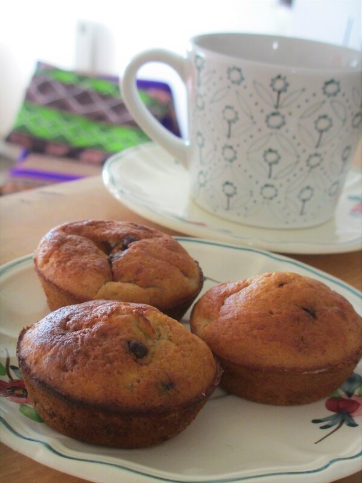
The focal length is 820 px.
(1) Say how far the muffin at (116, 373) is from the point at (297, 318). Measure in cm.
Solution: It's about 7.1 cm.
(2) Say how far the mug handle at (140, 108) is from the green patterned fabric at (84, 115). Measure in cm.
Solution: It's about 34.6 cm.
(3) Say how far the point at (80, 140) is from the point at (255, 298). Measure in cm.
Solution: It's about 45.4 cm.
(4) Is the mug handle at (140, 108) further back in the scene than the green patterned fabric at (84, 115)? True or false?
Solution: False.
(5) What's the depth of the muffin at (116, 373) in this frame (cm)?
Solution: I'd estimate 26.8 cm.
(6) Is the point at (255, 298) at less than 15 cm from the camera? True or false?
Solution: False.
